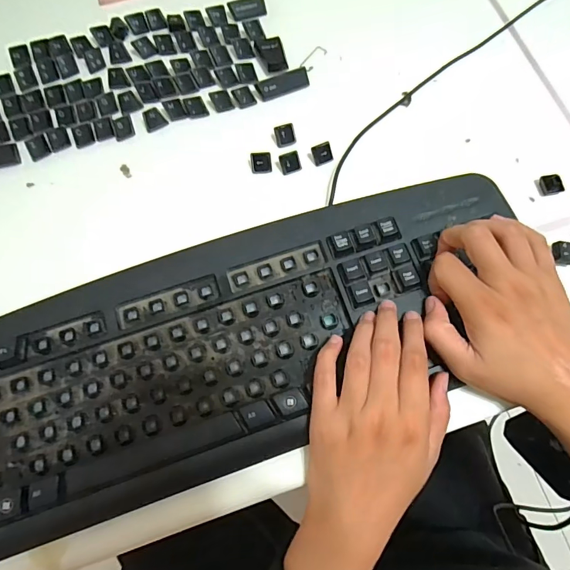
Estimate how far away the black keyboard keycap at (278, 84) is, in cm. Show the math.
Edge pixels: (257, 93), (307, 74)
Real size: about 5.1 cm
Size in the image = sqrt((307 - 257)^2 + (93 - 74)^2) = 53 px
Focal length: about 410 px
Depth = focal length * real size / size in the image = 410 * 5.1 / 53 = 39.5 cm
